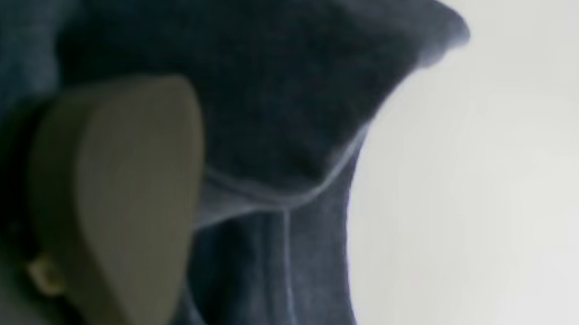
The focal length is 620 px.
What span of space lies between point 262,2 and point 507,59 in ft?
0.313

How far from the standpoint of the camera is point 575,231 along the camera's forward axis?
214 millimetres

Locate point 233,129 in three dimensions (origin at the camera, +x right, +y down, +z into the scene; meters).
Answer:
(-0.012, -0.008, 0.150)

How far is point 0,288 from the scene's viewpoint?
0.074 metres

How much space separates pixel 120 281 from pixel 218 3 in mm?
84

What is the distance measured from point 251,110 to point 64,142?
3.12 inches

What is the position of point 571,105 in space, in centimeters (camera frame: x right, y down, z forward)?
(9.9, -2.0, 20.2)

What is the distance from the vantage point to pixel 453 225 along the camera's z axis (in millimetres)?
213

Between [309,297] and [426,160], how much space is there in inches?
2.64

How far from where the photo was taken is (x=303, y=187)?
0.498 ft

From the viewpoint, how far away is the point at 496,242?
0.215 m

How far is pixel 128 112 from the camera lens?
82mm

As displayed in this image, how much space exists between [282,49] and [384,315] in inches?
4.58

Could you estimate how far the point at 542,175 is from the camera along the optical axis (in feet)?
0.683

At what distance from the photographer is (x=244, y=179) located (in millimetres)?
151

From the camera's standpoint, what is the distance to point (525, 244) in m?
0.215

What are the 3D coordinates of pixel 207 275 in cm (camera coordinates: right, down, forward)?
(-2.0, 2.9, 16.7)

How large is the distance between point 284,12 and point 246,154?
1.35 inches
